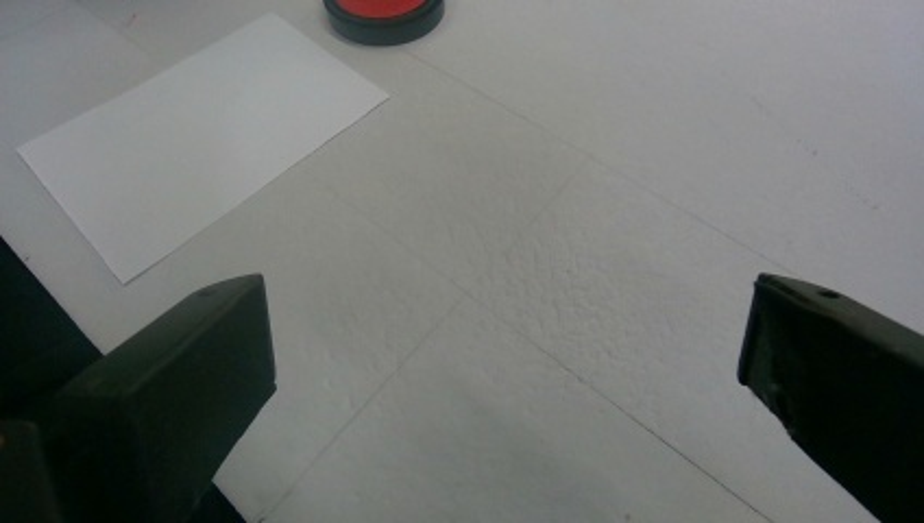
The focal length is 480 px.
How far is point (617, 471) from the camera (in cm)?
15.9
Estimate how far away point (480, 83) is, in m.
0.247
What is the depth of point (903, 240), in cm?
20.2
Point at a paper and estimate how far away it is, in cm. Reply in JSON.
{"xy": [197, 131], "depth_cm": 23.2}
